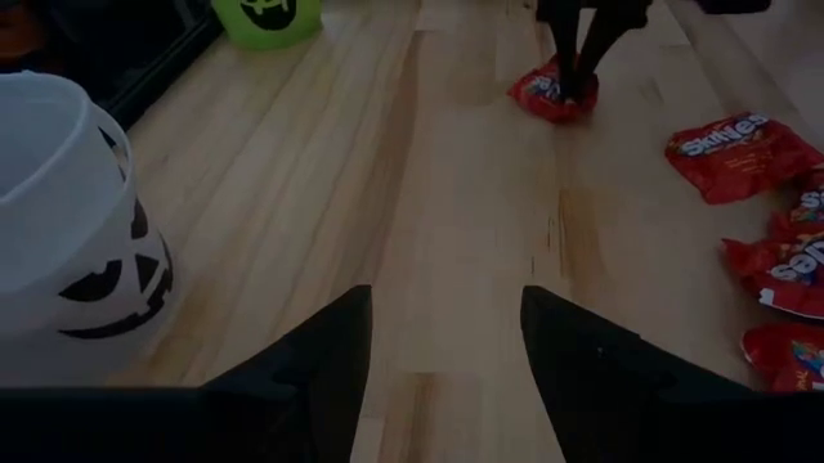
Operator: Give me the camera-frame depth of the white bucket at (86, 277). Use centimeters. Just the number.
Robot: 18.9
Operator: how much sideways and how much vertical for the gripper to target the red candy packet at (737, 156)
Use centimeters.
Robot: right by 20.4 / up by 1.1
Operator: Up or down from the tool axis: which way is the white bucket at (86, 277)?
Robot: down
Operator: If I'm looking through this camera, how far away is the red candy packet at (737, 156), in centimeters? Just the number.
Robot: 27.6
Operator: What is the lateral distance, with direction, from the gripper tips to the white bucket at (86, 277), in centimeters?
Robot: left by 16.1
